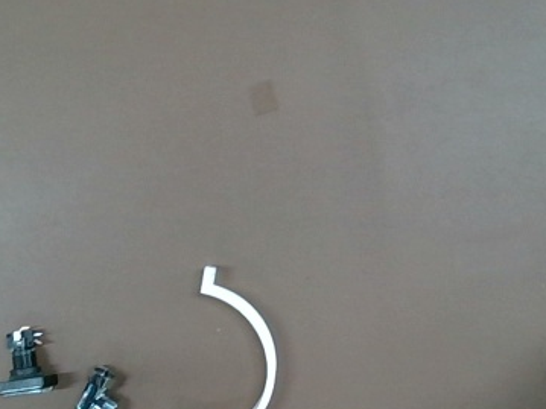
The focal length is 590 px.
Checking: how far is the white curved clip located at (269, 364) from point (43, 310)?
23.1 centimetres
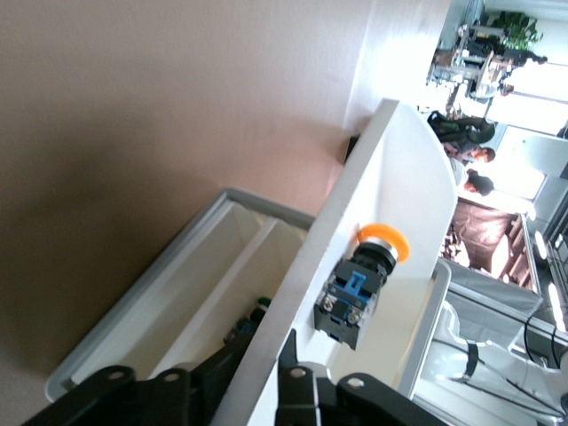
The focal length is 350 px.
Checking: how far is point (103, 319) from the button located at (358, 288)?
27.5 centimetres
